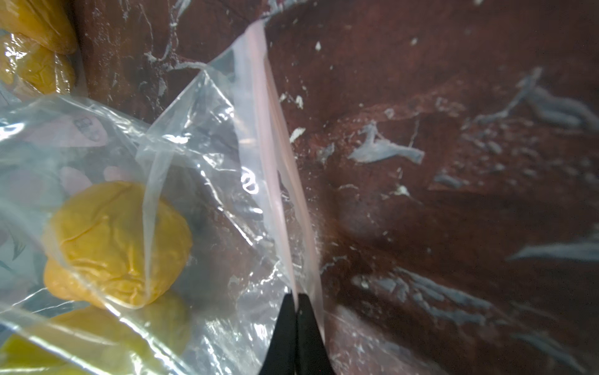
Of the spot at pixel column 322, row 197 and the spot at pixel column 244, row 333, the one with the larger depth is the spot at pixel column 244, row 333.
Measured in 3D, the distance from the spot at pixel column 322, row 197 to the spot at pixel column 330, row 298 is 4.7 cm.
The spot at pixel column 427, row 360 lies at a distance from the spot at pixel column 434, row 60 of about 10.3 cm.
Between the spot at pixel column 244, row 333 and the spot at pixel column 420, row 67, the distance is 17.1 cm.
